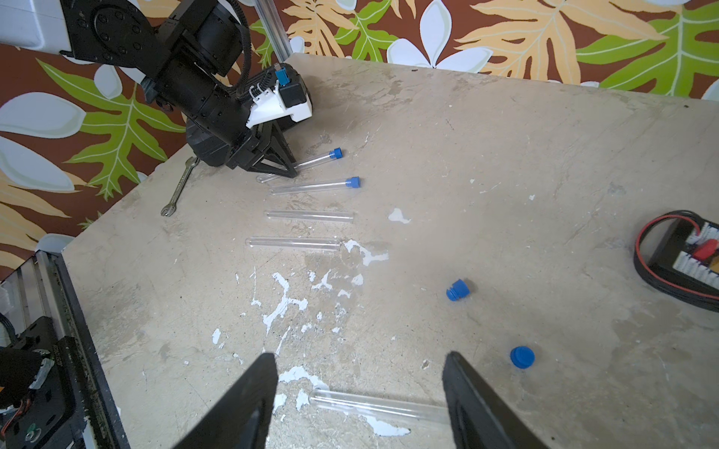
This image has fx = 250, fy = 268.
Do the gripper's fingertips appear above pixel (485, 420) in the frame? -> Yes.
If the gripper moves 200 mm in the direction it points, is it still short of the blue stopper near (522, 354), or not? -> No
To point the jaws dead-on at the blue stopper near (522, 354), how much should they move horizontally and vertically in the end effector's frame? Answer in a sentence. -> It's 141 mm to the right and 103 mm down in the gripper's frame.
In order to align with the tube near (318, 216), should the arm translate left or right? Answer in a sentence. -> For the tube near (318, 216), it's left.
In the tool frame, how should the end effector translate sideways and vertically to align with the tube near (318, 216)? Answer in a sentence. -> The alignment correction needed for the tube near (318, 216) in the end effector's frame is 61 mm to the left and 69 mm down.
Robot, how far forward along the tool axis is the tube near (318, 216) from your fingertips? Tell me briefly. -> 275 mm in the pointing direction.
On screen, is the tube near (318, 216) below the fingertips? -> No.
